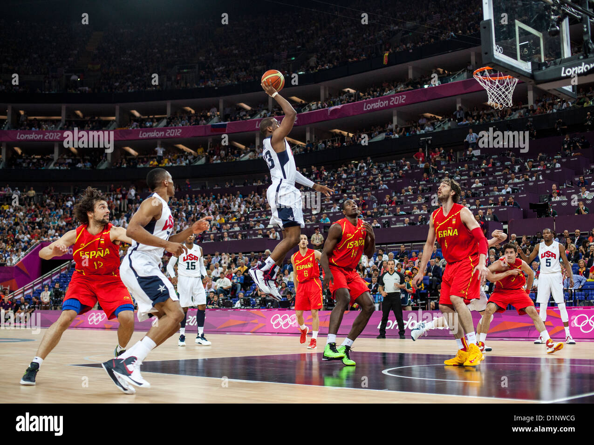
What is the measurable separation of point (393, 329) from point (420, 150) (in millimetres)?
20543

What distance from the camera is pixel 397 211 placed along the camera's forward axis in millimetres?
26013

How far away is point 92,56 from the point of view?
52790 mm

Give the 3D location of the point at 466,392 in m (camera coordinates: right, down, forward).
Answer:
(1.57, 1.58, 5.31)

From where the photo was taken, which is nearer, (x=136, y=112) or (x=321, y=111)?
(x=321, y=111)

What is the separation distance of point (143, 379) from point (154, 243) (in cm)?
133

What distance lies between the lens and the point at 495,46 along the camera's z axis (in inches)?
480

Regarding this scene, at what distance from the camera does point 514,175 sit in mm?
24746

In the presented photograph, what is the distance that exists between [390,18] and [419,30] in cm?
361

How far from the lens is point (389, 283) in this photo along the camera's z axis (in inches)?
626

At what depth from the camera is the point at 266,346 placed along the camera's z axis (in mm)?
13256

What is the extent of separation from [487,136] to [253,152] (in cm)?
1871

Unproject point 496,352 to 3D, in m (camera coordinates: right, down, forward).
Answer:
(3.76, 2.45, 10.77)

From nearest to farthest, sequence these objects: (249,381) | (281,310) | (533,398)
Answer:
(533,398) < (249,381) < (281,310)

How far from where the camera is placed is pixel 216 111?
155 feet

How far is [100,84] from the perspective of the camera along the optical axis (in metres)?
49.7

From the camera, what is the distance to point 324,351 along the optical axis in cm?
863

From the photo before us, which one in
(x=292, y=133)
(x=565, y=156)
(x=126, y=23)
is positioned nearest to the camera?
(x=565, y=156)

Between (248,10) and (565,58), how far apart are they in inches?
1757

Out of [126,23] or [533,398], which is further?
[126,23]

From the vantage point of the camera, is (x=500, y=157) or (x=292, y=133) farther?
(x=292, y=133)
